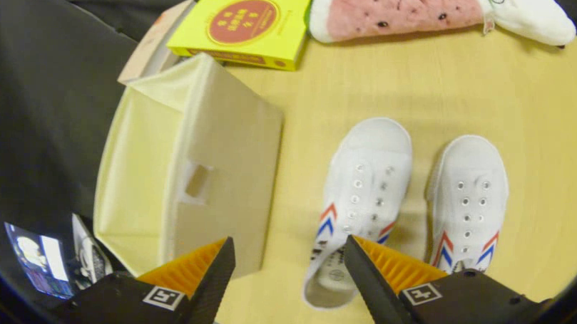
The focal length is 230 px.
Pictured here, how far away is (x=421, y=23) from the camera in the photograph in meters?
0.186

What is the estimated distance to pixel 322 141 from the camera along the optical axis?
11.17 inches

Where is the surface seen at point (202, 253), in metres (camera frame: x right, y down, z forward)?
(-0.050, 0.063, 0.118)

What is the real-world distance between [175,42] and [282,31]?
0.208m

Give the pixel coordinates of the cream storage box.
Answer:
(187,164)

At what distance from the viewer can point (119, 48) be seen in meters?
0.628

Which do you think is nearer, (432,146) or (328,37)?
(432,146)

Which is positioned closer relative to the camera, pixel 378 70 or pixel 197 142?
pixel 197 142

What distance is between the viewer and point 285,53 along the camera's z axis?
295mm

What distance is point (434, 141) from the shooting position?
218 millimetres

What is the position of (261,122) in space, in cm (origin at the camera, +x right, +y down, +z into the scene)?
(-3.2, -5.3, 26.2)

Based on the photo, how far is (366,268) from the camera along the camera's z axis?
0.340 feet

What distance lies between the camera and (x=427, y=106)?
0.228 meters

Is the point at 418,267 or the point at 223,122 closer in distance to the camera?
the point at 418,267

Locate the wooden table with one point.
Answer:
(436, 86)

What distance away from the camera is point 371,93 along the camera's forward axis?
0.262m

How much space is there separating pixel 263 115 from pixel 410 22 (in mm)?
223

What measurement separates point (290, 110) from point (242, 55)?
0.131m

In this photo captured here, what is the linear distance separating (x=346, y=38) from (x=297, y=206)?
10.19 inches
